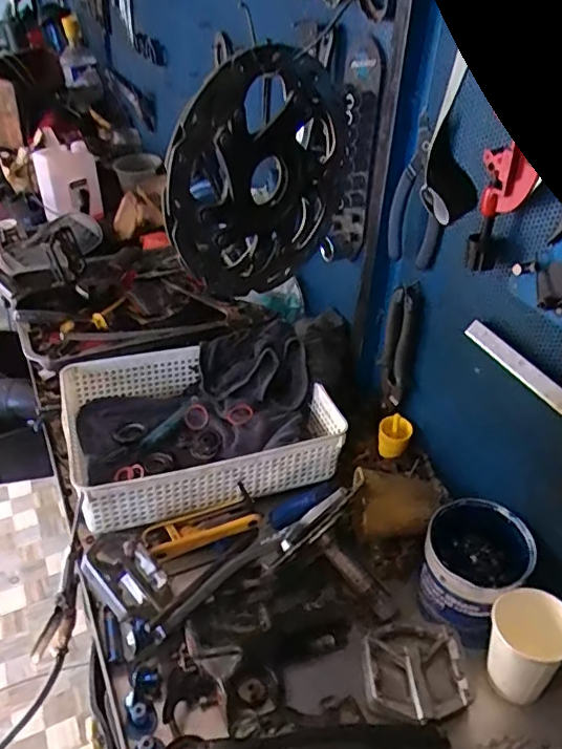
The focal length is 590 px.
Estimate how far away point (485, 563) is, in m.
0.560
